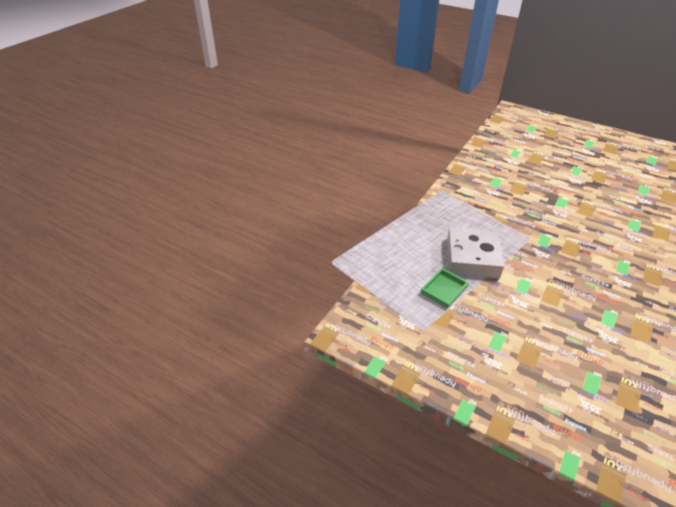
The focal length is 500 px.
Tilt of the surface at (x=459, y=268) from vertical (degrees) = 0
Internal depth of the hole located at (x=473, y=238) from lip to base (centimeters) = 1.3
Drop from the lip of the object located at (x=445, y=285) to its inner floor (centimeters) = 1.0
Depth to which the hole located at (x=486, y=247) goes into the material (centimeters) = 2.3
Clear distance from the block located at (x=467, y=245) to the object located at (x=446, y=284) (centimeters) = 0.8
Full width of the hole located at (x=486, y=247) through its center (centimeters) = 3.1
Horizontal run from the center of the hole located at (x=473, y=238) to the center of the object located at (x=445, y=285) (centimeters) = 14.4
